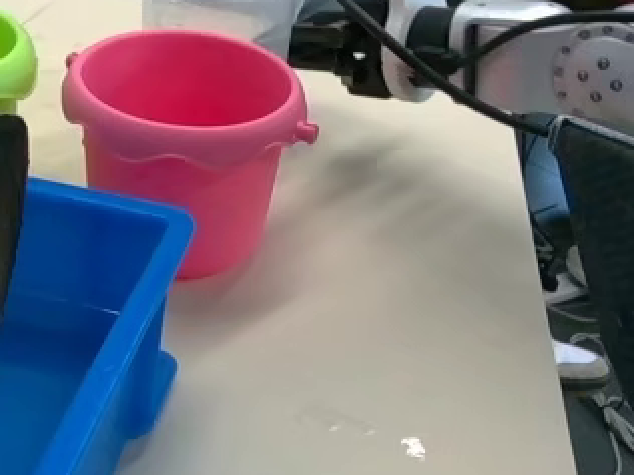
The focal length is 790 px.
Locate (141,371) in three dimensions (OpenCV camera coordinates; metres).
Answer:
(-0.062, 0.047, 0.277)

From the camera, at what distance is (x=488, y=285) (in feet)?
1.354

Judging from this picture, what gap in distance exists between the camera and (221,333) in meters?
0.358

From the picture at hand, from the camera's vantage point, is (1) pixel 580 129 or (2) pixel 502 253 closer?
(1) pixel 580 129

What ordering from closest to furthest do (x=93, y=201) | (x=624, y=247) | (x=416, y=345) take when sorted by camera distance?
(x=624, y=247)
(x=93, y=201)
(x=416, y=345)

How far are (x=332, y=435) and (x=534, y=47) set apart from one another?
212 mm

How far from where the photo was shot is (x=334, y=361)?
1.172 feet

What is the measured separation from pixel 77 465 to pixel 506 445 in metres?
0.195

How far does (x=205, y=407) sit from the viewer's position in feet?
1.052

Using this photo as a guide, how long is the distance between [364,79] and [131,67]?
0.151m

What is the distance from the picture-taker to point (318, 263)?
1.349 feet

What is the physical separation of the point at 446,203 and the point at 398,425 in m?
0.170

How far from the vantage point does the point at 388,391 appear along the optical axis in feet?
1.142

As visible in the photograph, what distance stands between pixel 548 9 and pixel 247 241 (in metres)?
0.191

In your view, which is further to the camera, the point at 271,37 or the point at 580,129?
the point at 271,37

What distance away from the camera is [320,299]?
390 mm

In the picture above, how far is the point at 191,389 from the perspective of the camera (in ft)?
1.074

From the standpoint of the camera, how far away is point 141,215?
288 mm

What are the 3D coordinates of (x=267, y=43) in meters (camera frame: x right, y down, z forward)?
(-0.029, -0.113, 0.451)

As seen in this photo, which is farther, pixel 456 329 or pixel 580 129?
pixel 456 329

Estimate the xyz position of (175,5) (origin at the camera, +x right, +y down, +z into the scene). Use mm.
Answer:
(-82, -134, 443)

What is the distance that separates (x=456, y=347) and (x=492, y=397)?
3.1 cm

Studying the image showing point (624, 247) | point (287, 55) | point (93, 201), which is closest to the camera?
point (624, 247)
